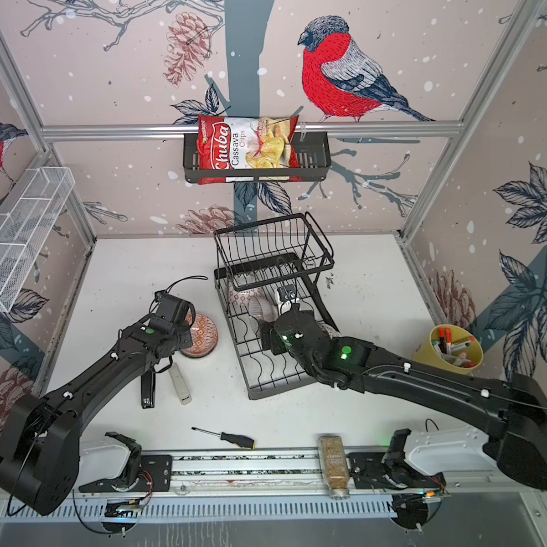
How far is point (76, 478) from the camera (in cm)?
45.3
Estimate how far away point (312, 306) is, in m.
1.008
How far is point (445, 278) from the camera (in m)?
1.055
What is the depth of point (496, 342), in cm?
86.1
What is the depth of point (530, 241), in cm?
73.9
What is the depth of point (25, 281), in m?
0.717
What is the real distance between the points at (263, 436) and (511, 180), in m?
0.851
